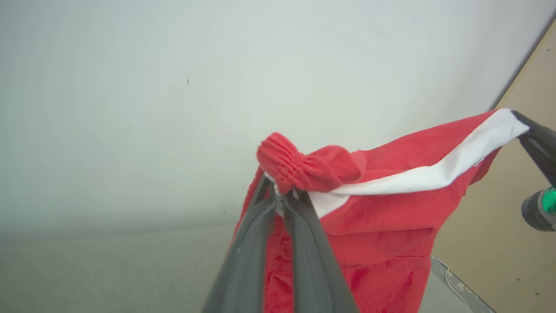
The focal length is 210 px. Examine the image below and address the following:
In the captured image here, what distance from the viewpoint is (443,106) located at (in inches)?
30.67

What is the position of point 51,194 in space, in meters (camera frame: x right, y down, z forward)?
(-0.413, 0.083, 0.371)

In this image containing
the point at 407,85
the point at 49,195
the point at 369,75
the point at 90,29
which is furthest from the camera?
the point at 407,85

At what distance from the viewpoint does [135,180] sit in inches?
16.90

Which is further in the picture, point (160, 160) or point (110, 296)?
point (160, 160)

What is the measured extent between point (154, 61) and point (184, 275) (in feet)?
1.124

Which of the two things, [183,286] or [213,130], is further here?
[213,130]

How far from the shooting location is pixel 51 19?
0.268 meters

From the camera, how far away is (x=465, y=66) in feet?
2.319

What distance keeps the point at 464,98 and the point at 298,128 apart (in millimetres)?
736

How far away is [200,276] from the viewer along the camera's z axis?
1.041ft

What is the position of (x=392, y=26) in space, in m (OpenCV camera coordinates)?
(0.293, -0.312, 0.523)

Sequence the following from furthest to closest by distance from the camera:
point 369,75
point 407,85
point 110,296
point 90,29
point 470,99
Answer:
point 470,99
point 407,85
point 369,75
point 90,29
point 110,296

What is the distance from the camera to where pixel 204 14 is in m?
0.349

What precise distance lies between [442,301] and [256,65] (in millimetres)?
667

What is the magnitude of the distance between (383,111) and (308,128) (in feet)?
0.912

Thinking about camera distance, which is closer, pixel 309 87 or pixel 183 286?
pixel 183 286

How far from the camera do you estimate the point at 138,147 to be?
0.400 metres

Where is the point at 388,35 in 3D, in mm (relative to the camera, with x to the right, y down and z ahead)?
(288, -292, 532)

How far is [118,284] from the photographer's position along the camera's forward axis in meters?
0.267

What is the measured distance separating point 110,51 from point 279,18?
0.294 meters

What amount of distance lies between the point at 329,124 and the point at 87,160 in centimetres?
54.2

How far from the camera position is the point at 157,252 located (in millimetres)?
331
